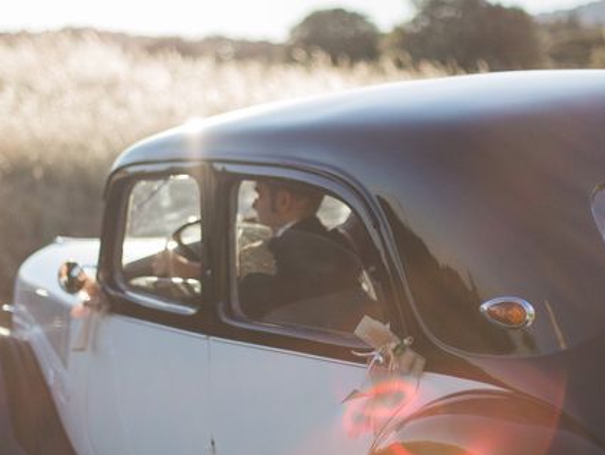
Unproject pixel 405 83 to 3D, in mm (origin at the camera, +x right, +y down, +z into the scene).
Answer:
(364, -513, 3224)

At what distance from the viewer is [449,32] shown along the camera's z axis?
2541cm

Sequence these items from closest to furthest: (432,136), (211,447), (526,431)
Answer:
(526,431) → (432,136) → (211,447)

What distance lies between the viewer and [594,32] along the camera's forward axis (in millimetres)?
40864

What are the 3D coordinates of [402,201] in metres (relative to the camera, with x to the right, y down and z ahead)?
(0.26, -0.07, 2.40)

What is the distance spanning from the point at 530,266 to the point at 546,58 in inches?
1081

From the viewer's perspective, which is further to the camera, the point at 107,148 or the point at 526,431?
the point at 107,148

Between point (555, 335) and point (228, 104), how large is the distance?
1118 cm

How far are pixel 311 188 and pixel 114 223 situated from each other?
1255mm

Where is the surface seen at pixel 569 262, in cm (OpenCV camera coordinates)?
(66, 8, 225)

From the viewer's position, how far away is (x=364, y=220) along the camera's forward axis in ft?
8.14

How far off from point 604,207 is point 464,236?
425mm

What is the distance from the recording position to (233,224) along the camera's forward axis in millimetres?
2981

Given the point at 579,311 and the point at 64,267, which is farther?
the point at 64,267

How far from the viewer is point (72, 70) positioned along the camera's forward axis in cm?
1651

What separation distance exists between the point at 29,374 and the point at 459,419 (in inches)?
93.2

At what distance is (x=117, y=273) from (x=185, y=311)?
23.8 inches

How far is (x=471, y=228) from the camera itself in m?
2.30

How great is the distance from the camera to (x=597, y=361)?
2.14 m

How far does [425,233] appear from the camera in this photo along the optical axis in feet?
7.72

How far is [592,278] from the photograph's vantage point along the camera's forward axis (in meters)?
2.24

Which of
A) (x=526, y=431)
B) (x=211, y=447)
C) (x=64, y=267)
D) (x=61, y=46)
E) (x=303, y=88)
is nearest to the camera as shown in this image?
(x=526, y=431)
